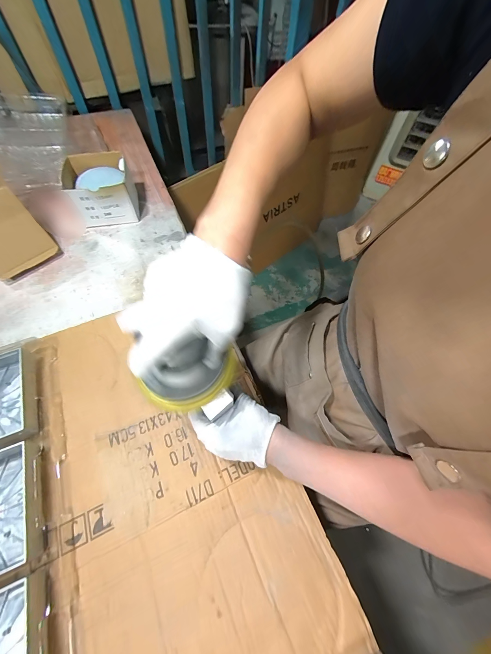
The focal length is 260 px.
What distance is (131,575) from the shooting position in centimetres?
31.2

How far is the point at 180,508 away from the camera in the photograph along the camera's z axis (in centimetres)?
34.4

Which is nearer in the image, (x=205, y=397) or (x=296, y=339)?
(x=205, y=397)

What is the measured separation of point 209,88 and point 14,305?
1089 mm

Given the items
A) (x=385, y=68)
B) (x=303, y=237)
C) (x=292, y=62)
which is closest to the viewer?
(x=385, y=68)

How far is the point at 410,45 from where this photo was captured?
177mm

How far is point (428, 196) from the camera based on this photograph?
163 millimetres

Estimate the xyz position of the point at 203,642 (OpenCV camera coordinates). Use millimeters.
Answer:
(-46, 350, 284)

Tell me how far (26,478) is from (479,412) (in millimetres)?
498

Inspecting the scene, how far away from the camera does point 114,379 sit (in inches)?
16.81

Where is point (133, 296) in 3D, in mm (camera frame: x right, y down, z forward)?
(-232, -64, 532)

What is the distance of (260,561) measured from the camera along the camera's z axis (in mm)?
327

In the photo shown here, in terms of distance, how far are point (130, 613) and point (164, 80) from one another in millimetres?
1604

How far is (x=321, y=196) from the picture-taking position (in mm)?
1680

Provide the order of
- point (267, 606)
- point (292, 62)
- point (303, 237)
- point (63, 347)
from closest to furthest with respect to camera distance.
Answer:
point (292, 62), point (267, 606), point (63, 347), point (303, 237)

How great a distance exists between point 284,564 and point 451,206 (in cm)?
41.8

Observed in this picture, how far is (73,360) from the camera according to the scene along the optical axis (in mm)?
444

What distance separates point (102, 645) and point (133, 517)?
0.379 feet

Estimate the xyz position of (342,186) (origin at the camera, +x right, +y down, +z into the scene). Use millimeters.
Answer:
(674, -977, 1780)

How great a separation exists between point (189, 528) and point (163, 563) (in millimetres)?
44

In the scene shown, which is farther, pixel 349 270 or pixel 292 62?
pixel 349 270

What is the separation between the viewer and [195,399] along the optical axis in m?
0.28

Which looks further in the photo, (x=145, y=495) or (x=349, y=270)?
(x=349, y=270)
